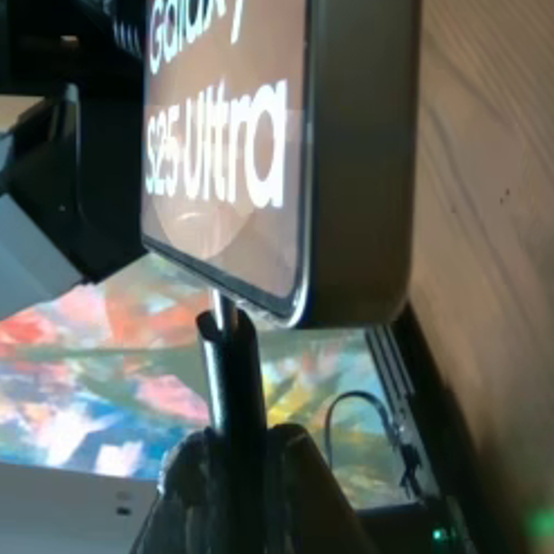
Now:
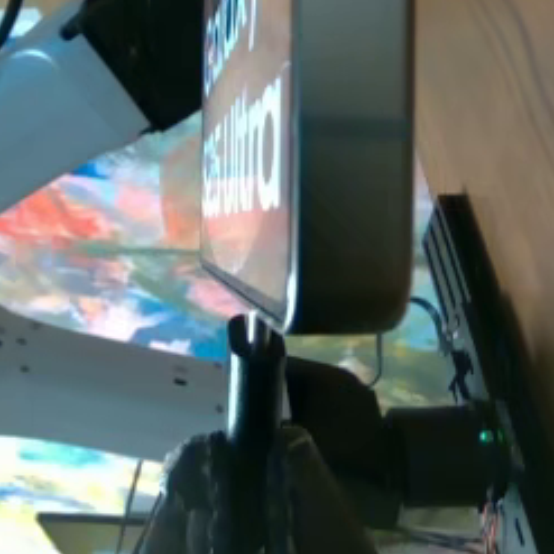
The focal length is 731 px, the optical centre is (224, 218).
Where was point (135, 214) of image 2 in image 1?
[79, 316]
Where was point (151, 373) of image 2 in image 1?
[92, 503]
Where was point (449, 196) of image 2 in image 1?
hidden
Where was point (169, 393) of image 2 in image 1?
[111, 524]
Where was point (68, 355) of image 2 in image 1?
[3, 485]
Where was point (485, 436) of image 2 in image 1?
[439, 534]
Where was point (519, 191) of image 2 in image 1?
[450, 281]
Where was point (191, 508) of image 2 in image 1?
on the gripper
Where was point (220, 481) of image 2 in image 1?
on the gripper
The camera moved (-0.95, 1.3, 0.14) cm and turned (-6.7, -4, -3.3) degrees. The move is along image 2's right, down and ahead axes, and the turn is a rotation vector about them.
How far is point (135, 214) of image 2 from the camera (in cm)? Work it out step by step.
Same point in image 1: (79, 316)
Lens distortion: small
With the camera's turn undone = (79, 316) rotated by (6.7, 4, 3.3) degrees = (130, 222)
Disparity in y = 222 - 214 = 8 px, too small to triangulate
Depth by eye: about 115.9 cm
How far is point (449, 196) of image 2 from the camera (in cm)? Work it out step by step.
Same point in image 1: hidden, so can't triangulate
Depth by eye: about 57.7 cm
